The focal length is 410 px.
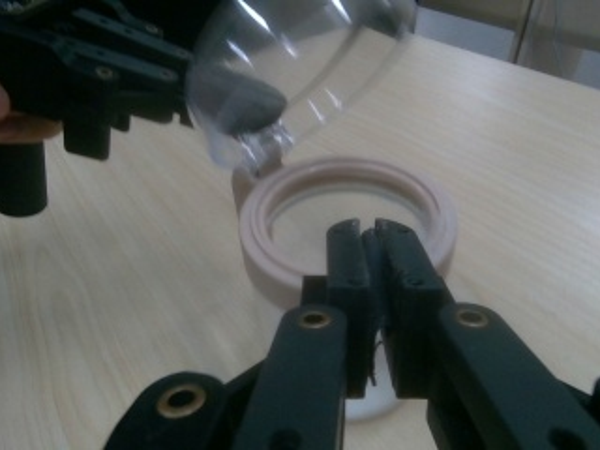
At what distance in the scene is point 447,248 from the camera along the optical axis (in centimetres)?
13.0

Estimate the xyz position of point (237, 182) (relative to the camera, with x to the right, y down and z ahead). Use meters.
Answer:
(-0.028, -0.019, 0.187)

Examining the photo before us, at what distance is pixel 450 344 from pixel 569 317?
7.68 inches

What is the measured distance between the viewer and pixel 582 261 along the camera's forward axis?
0.778 ft

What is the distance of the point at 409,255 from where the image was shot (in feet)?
0.276

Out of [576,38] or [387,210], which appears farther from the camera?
[576,38]

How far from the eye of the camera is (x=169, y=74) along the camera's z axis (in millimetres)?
165

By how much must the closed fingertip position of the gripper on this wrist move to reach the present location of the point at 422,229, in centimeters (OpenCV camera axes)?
(2.8, -0.7, 3.6)

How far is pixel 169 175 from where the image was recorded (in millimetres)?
334

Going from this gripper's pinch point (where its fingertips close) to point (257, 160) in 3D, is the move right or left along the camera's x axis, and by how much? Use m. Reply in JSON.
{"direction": "left", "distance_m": 0.034}

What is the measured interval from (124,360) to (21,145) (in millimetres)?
113

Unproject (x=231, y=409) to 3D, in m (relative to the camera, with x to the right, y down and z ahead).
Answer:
(-0.009, 0.026, 0.057)

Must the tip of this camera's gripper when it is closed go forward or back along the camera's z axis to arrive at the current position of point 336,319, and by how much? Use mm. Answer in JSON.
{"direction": "back", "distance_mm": 43}

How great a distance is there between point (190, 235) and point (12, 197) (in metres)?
0.100

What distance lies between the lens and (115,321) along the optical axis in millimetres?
230

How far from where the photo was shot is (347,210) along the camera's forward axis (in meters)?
0.171

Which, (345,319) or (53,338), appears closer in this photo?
(345,319)

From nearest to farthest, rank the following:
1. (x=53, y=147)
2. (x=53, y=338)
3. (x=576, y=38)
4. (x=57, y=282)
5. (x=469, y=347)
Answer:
(x=469, y=347)
(x=53, y=338)
(x=57, y=282)
(x=53, y=147)
(x=576, y=38)

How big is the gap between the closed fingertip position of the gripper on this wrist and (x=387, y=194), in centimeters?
6.3

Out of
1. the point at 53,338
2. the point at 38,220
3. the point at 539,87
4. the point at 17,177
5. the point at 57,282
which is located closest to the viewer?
the point at 17,177

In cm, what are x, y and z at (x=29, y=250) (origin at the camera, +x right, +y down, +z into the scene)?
(-17.8, 1.7, 28.0)

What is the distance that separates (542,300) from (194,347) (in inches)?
7.55

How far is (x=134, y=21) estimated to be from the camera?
18.1 centimetres

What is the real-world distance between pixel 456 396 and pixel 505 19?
1.678 meters

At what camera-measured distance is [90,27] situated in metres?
0.166

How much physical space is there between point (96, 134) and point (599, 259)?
0.277 meters
